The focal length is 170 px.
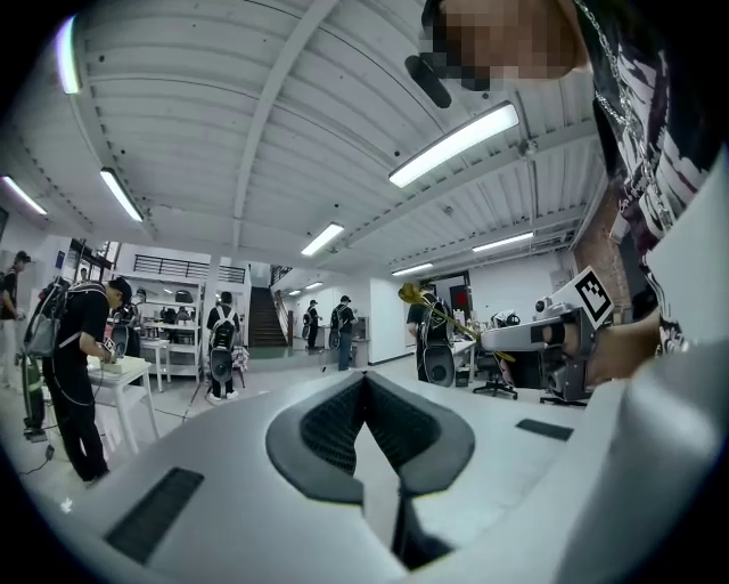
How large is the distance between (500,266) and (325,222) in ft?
15.759

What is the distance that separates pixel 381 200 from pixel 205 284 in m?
3.878

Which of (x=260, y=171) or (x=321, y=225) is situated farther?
(x=321, y=225)

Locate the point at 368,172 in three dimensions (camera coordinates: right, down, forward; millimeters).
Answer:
(82, -1369, 1783)

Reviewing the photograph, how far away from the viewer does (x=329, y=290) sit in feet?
19.251

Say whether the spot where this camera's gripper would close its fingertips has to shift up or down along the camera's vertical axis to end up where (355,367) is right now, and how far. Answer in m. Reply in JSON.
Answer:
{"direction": "down", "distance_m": 1.983}

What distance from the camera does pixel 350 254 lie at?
14.115 ft

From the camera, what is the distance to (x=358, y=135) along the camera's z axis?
4.268 ft

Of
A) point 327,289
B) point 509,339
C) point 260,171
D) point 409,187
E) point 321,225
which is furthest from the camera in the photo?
point 327,289

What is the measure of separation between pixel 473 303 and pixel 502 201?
11.198 ft

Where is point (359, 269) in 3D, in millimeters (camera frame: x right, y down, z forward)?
(-64, -583, 5008)

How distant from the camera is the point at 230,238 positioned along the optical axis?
3.116 metres

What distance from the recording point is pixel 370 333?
14.508 ft

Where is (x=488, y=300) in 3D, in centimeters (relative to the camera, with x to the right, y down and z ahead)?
(370.6, 32.4, 435.4)

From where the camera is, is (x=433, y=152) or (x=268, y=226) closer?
(x=433, y=152)

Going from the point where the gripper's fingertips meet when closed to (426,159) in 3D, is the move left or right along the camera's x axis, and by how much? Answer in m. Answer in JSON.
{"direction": "right", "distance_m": 0.542}

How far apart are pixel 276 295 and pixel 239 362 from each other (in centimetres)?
405.7

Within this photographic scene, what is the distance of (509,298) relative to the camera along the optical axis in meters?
3.880

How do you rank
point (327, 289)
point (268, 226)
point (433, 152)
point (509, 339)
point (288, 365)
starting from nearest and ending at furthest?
point (509, 339), point (433, 152), point (268, 226), point (288, 365), point (327, 289)

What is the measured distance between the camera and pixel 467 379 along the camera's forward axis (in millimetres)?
2449

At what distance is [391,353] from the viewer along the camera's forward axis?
476.7 centimetres

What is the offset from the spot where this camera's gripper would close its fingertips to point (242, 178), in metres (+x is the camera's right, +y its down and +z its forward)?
(-1.276, -1.233, 1.304)

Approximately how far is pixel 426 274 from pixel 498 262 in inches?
90.14

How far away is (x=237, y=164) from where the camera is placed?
1430 millimetres

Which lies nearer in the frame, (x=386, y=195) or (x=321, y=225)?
(x=386, y=195)

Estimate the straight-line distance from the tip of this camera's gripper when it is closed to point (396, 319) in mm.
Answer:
5195

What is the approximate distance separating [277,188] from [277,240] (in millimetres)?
1627
